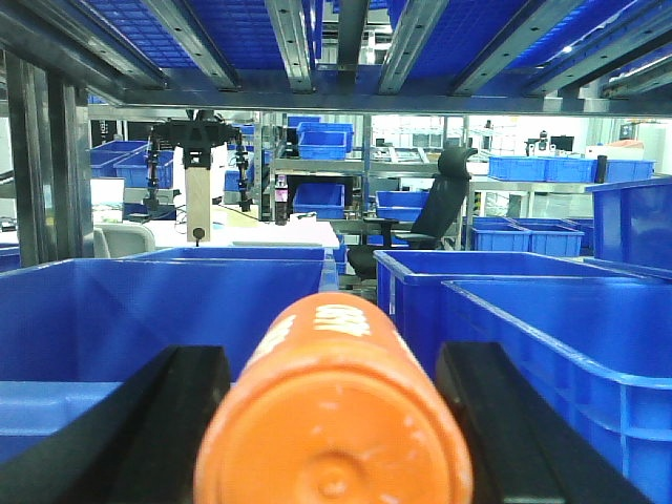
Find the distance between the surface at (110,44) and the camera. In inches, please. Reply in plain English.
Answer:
Looks like 31.2 inches.
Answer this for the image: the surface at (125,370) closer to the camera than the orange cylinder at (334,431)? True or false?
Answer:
False
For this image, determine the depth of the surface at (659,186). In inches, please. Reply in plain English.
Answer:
It's roughly 34.6 inches from the lens.
